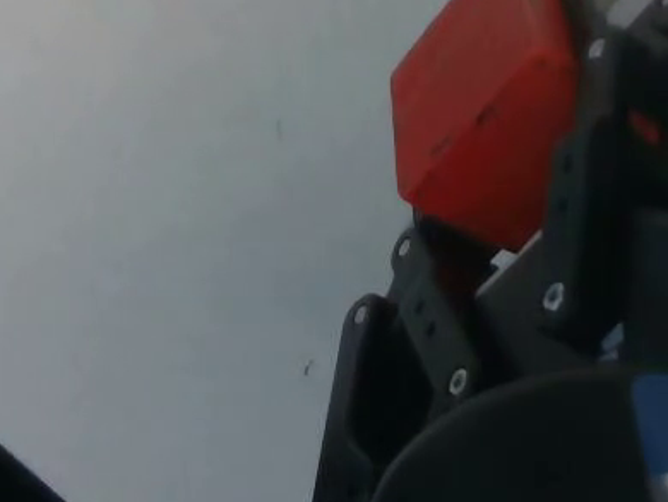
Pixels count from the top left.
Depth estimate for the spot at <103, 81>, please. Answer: 49 cm
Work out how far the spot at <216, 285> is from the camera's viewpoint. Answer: 57 cm
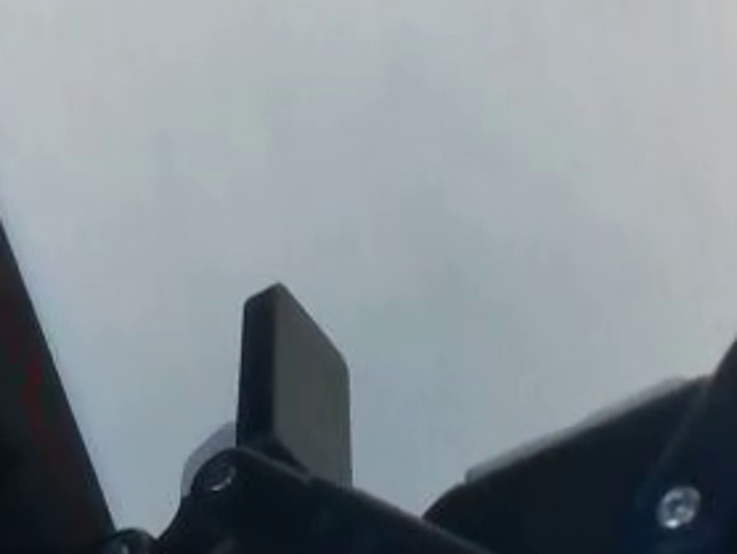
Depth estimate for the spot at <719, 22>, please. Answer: 44 cm
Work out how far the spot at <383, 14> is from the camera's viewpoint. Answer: 46 cm
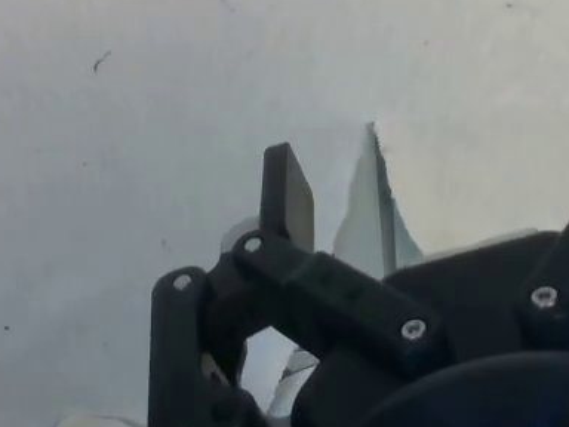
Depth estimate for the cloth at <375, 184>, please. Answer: 55 cm
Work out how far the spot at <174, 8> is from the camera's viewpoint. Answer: 49 cm
